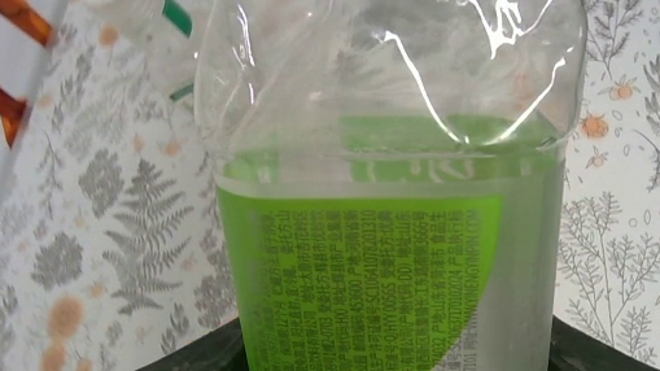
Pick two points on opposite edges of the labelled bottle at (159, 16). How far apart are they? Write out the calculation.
Physical size ≈ 3.9 cm
Endpoints: (132, 41), (177, 1)
Size in the image = √((177 − 132)² + (41 − 1)²) = 60 px
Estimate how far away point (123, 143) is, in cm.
52.8
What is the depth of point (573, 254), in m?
0.389
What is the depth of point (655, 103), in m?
0.404
